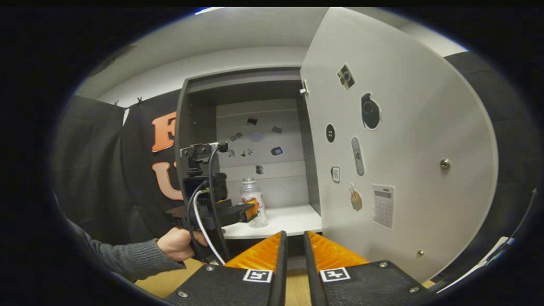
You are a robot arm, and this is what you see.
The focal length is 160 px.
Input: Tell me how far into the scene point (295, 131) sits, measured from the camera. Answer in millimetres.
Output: 771
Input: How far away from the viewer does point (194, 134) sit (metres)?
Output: 0.489
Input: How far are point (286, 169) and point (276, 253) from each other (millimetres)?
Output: 679
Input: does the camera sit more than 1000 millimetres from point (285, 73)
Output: no
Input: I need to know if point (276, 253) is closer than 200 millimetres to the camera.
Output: yes
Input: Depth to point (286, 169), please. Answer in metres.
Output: 0.766
